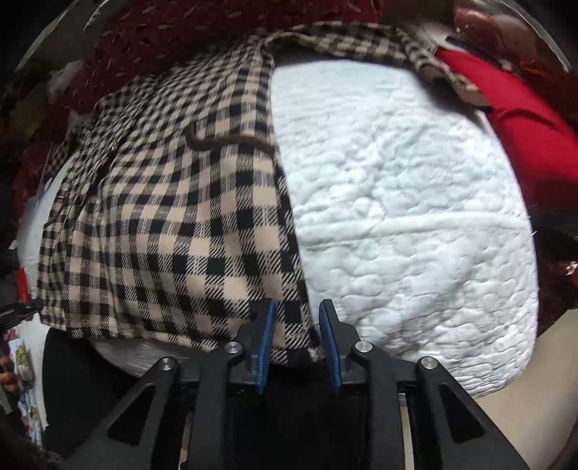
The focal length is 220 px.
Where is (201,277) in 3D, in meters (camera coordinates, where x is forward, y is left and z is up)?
(0.113, 0.047, -0.017)

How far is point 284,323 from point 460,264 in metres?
0.125

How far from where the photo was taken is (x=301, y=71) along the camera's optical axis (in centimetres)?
21.8

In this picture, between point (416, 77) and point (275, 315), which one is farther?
point (416, 77)

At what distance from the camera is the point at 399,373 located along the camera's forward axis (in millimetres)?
62

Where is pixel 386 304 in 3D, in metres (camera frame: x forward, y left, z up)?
(0.130, -0.063, -0.038)

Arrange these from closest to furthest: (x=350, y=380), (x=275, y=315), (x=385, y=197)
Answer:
(x=350, y=380), (x=275, y=315), (x=385, y=197)

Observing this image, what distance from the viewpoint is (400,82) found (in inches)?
7.35

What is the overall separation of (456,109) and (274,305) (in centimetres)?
27.7

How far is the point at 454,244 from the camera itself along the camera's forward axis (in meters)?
0.127

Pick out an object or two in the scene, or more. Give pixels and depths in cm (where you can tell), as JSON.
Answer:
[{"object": "bright red cloth", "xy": [523, 119]}, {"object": "bed", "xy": [397, 217], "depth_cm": 14.2}]

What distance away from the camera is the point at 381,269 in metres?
0.133

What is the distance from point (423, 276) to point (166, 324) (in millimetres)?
172

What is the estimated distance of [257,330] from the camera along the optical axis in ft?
0.277

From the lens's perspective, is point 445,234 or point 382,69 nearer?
point 445,234

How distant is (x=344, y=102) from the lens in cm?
18.4

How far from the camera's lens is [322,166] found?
16.2 cm

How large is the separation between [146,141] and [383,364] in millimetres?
311
